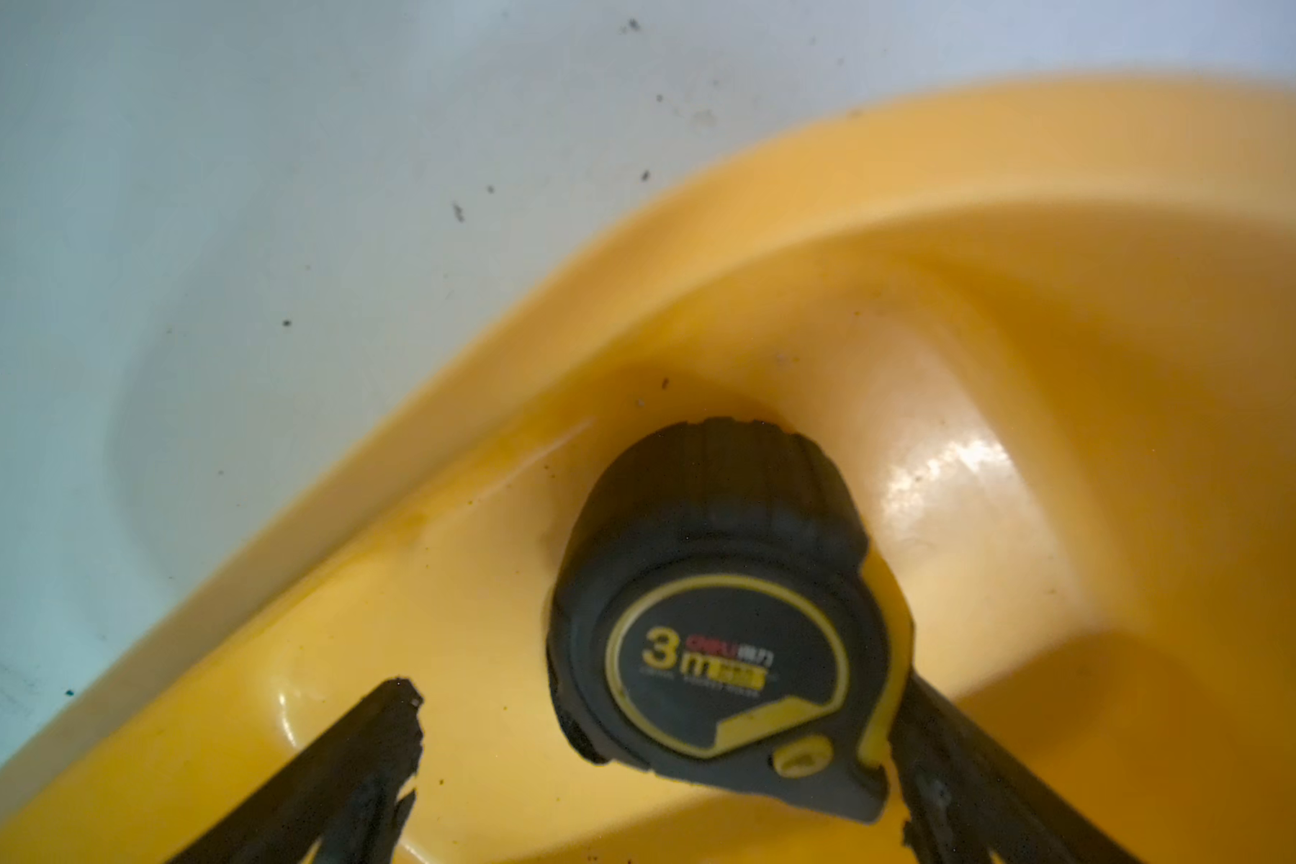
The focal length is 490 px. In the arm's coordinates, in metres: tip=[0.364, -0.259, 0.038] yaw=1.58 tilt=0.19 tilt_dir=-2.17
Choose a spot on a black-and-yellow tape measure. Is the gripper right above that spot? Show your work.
Black-and-yellow tape measure: pixel (719, 619)
Where the gripper would land: (653, 700)
Error right in the picture ≈ 0.012 m
Error up in the picture ≈ 0.026 m
Picture right, in the arm's axes = (cos(yaw), sin(yaw)) = (cos(1.58), sin(1.58)) = (-0.009, 1.000)
Picture up, in the arm's axes = (-sin(yaw), cos(yaw)) = (-1.000, -0.009)
Move = error right × picture right + error up × picture up = 0.012 × (-0.009, 1.000) + 0.026 × (-1.000, -0.009) = (-0.026, 0.012) m
New position = tip + move = (0.364, -0.259) + (-0.026, 0.012) = (0.338, -0.247) m
Distance to move = √((-0.026)² + 0.012²) = 0.029 m
Lined up (within 0.02 m)? 0.029 ≥ 0.02, so no
